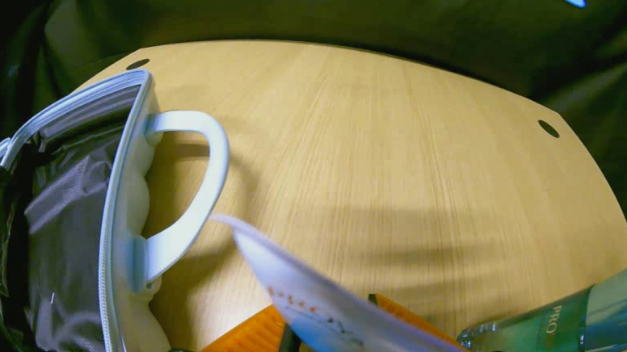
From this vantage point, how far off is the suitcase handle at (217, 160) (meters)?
0.15

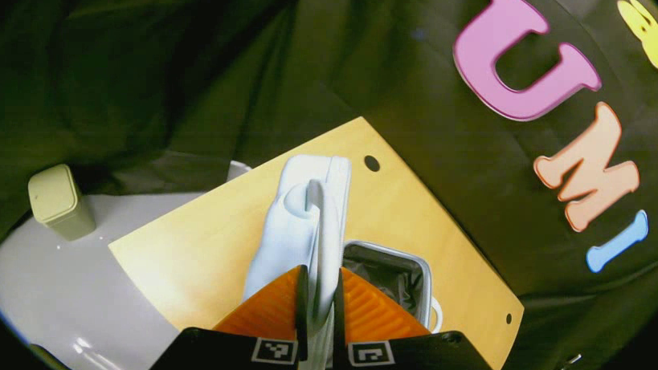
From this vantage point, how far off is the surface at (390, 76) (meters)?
0.61

